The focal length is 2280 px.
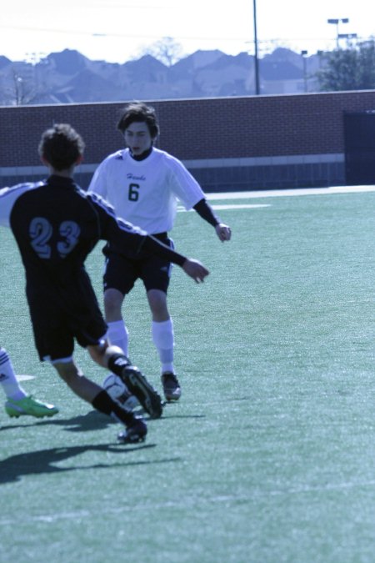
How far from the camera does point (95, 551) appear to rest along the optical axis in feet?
27.4

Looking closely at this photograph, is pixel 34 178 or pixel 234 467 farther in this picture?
pixel 34 178

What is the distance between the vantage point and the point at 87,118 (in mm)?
68812

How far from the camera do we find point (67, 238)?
11430mm

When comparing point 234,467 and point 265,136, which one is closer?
point 234,467

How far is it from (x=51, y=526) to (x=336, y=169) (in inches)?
2428

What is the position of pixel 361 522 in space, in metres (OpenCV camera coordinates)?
(0.68, 0.94, 8.93)

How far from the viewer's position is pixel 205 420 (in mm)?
13047

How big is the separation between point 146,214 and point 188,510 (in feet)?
17.8

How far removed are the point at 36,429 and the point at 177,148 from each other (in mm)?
57112

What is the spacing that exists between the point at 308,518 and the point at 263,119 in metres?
61.3

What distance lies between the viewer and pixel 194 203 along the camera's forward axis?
48.1 feet

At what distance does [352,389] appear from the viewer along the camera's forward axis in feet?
48.4

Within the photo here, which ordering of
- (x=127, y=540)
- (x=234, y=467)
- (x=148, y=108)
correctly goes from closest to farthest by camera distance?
(x=127, y=540)
(x=234, y=467)
(x=148, y=108)

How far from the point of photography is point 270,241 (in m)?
37.3

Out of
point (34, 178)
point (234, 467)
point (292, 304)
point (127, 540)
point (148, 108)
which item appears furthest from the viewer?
point (34, 178)

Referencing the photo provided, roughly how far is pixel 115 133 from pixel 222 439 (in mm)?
57061

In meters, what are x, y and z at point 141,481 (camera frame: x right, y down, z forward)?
(-0.21, 0.91, 10.35)

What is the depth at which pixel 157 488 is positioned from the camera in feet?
33.1

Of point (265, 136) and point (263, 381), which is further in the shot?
point (265, 136)

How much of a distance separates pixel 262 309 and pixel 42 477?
1247cm

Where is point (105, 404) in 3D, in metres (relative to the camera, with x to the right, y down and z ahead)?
(-0.42, 0.64, 11.80)

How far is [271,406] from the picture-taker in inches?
542
